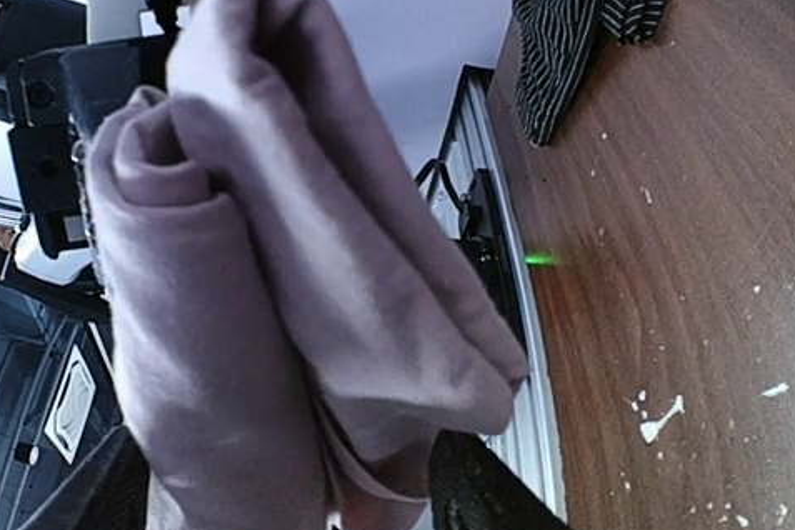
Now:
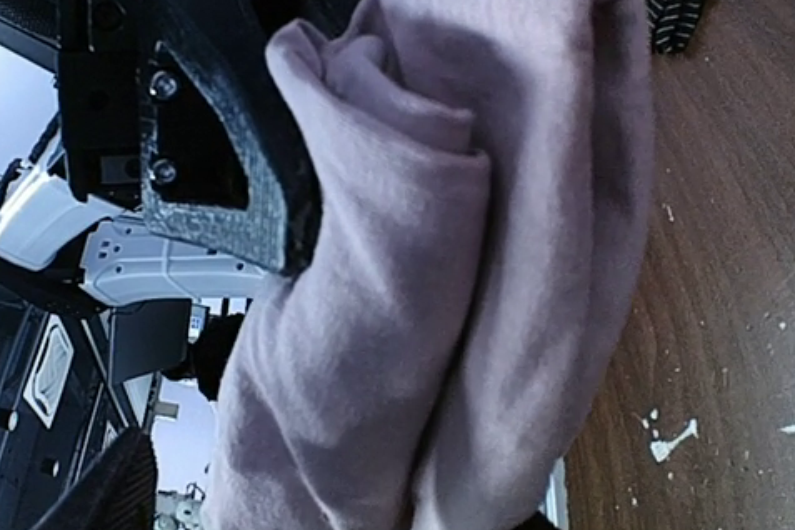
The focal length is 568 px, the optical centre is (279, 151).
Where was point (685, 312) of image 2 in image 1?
[666, 290]
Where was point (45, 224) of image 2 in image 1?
hidden
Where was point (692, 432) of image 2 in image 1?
[678, 408]
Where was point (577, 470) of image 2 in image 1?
[573, 460]
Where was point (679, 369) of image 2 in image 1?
[663, 347]
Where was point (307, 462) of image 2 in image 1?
moved
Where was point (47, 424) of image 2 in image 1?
[69, 459]
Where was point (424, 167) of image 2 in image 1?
moved
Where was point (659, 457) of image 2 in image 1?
[648, 438]
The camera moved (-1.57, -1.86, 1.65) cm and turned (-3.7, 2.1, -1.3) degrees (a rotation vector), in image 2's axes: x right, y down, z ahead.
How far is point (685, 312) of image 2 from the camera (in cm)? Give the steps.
In image 1: (666, 290)
Lens distortion: too large to triangulate
Depth by eye: about 19.0 cm
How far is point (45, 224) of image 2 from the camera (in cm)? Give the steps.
In image 1: hidden, so can't triangulate
Depth by eye: about 34.8 cm
